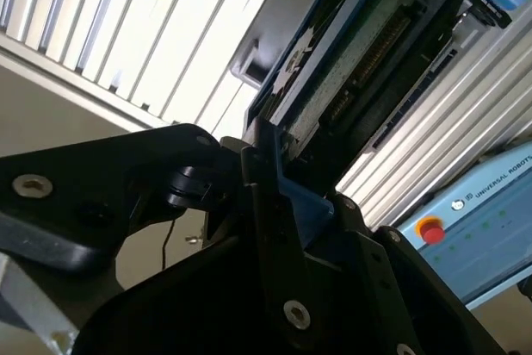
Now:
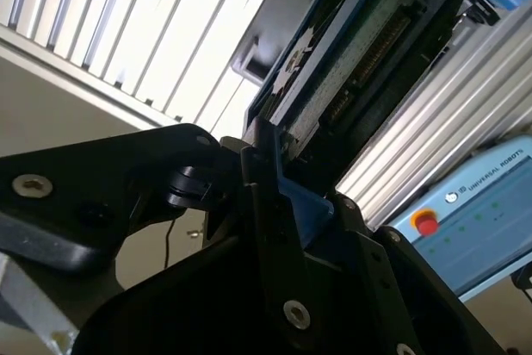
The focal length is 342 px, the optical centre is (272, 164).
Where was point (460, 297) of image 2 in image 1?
[466, 305]
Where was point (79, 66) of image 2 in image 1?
[72, 70]
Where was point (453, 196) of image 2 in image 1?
[459, 204]
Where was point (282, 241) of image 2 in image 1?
on the gripper
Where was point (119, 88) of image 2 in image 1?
[114, 92]
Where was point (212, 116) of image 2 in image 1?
[212, 119]
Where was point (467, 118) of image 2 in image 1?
[475, 123]
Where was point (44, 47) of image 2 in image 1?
[35, 50]
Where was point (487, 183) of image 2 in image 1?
[495, 190]
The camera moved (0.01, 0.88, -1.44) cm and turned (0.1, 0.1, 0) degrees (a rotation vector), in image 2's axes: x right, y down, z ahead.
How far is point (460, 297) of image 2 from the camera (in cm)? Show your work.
In image 1: (466, 305)
Lens distortion: small
Without the rotation = (466, 305) rotated by (-0.1, -0.1, 0) degrees = (465, 306)
Parallax in y = 306 − 297 = 9 px, too small to triangulate
Estimated depth ≈ 56.4 cm
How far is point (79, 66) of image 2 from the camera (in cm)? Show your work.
In image 1: (72, 70)
Lens distortion: small
Without the rotation = (72, 70) rotated by (-0.1, -0.1, 0) degrees = (71, 71)
Parallax in x = 71 − 79 = -8 px, too small to triangulate
Estimated depth ≈ 39.7 cm
